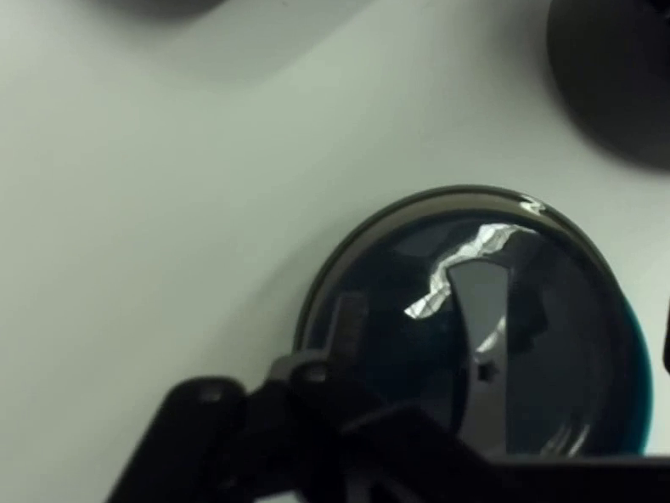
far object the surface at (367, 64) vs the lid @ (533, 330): the surface at (367, 64)
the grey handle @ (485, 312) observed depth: 18.7 centimetres
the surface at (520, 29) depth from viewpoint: 24.7 centimetres
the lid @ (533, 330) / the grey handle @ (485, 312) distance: 1.7 centimetres
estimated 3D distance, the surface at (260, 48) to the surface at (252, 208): 6.6 centimetres
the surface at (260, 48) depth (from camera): 24.9 centimetres
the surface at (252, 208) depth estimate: 23.7 centimetres
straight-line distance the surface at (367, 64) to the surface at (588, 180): 9.8 centimetres
